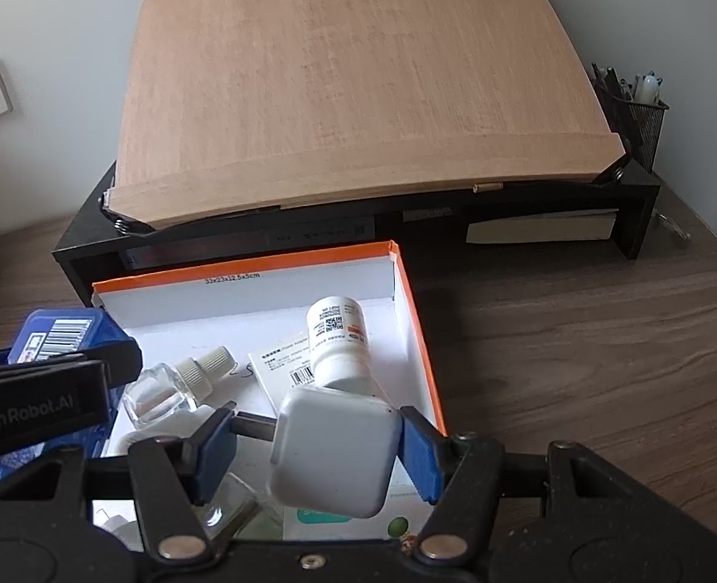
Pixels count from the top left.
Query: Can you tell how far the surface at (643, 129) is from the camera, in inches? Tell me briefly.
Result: Measured from the camera, the surface at (643, 129) is 15.7 inches away.
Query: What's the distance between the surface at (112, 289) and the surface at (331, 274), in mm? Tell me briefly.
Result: distance from the surface at (112, 289) to the surface at (331, 274) is roughly 163 millimetres
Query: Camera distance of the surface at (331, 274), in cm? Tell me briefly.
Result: The range from the camera to the surface at (331, 274) is 30.8 centimetres.
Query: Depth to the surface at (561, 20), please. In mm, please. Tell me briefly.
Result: Measured from the camera, the surface at (561, 20) is 394 millimetres away.
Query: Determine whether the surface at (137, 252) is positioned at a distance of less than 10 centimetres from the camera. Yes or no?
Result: no
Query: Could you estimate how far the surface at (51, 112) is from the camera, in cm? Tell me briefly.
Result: The camera is separated from the surface at (51, 112) by 40.7 centimetres.
